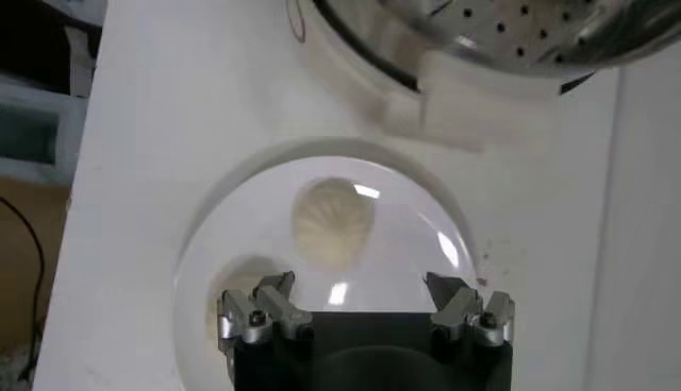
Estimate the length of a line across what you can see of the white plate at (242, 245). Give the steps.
Actual size ≈ 27.7 cm
Edge pixels: (173, 308), (439, 206)
Size in pixels = sqrt((439 - 173)^2 + (308 - 206)^2) = 285 px
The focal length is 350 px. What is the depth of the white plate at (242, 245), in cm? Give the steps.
Depth = focal length * actual size / size in pixels = 350 * 27.7 / 285 = 34.0 cm
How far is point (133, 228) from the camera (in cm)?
34.0
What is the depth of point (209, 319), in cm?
34.1
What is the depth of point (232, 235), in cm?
34.2
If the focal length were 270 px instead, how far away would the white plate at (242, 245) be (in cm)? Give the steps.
Depth = focal length * actual size / size in pixels = 270 * 27.7 / 285 = 26.2 cm
